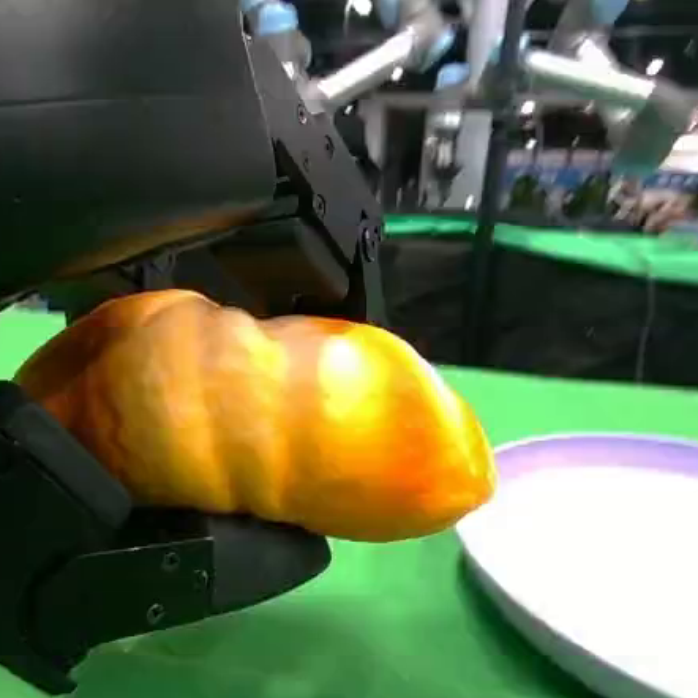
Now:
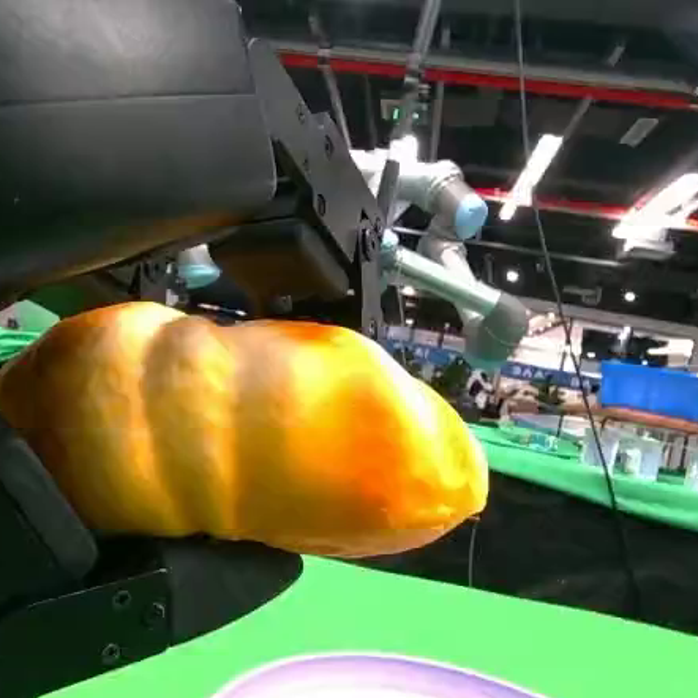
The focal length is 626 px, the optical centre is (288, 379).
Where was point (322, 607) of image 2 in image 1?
[518, 413]
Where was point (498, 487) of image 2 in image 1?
[666, 297]
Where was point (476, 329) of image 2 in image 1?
[623, 132]
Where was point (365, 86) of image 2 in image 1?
out of view
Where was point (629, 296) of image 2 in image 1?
out of view
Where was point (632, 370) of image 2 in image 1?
out of view
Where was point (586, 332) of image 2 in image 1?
out of view
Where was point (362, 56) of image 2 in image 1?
out of view
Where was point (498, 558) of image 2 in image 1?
[670, 370]
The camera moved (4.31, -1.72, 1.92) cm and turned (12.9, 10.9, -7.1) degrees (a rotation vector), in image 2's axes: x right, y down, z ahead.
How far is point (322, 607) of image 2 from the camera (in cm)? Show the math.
In image 1: (518, 413)
Lens distortion: small
Corrected for the turn = (518, 413) rotated by (-12.9, -10.9, 7.1) degrees = (382, 574)
Disparity in x = 382 - 322 = 60 px
Pixels from centre = 382 - 288 = 94 px
Depth = (focal length · move right - pixels from centre · move ahead) / disparity = (626 · 4.31 - 94 · 1.92) / 60 = (2698.06 - 180.48) / 60 = 2517.58 / 60 = 42.0 cm
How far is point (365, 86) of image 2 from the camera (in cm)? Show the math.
In image 1: out of view, so can't triangulate
Depth ≈ 516.9 cm
